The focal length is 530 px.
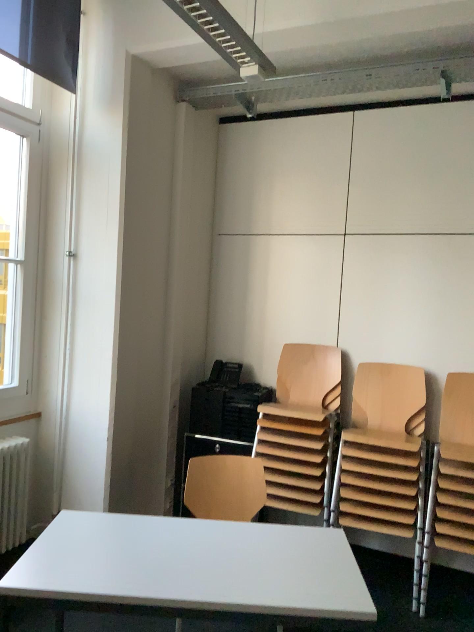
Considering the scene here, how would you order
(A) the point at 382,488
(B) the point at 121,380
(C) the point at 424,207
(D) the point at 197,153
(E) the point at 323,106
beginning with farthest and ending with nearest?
1. (D) the point at 197,153
2. (E) the point at 323,106
3. (C) the point at 424,207
4. (B) the point at 121,380
5. (A) the point at 382,488

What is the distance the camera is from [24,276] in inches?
123

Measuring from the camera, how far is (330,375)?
11.4 feet

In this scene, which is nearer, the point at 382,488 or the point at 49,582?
the point at 49,582

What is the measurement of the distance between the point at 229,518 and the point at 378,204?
84.9 inches

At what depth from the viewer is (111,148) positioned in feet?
10.00

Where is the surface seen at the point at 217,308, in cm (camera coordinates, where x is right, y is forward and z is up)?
(-14, 399, 0)

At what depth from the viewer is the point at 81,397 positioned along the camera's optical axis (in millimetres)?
3119

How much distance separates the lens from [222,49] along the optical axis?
2.14m

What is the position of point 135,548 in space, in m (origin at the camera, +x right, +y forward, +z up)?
(-0.36, 1.90, -0.86)

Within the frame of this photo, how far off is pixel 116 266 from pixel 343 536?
6.15ft

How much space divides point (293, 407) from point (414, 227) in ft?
4.63

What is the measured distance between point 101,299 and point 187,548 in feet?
5.18

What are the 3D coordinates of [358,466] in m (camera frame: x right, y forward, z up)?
(0.69, 2.97, -0.89)

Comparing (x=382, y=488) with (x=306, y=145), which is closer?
(x=382, y=488)

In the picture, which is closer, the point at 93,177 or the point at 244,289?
the point at 93,177

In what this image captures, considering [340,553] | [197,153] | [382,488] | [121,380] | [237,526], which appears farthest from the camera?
[197,153]

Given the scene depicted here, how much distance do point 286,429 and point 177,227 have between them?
149cm

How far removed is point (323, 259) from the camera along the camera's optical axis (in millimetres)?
3631

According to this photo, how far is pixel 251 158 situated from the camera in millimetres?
3848

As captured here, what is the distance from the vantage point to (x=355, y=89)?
3.38 meters

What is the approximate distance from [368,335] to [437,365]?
47cm

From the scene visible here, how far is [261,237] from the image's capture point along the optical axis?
3.83m
